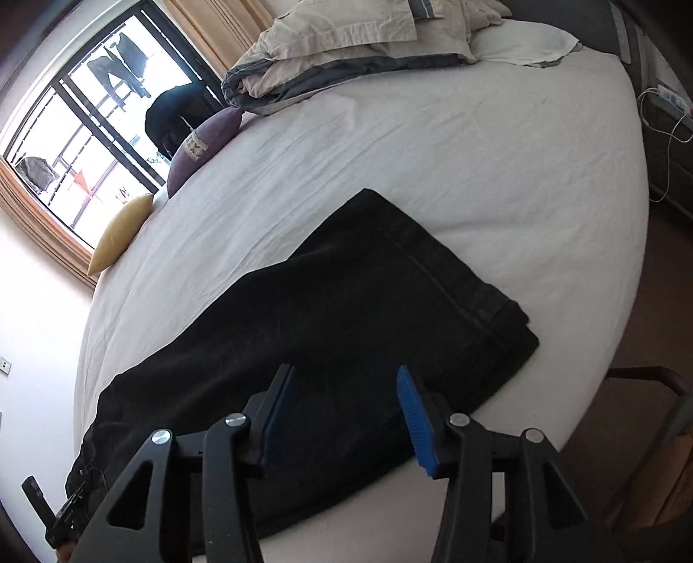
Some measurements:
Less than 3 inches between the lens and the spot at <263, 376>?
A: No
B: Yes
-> A
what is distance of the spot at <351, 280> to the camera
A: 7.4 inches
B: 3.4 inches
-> A
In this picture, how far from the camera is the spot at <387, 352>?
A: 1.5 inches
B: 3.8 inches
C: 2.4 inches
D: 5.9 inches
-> D
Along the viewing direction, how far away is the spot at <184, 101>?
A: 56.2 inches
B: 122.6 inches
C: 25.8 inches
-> A
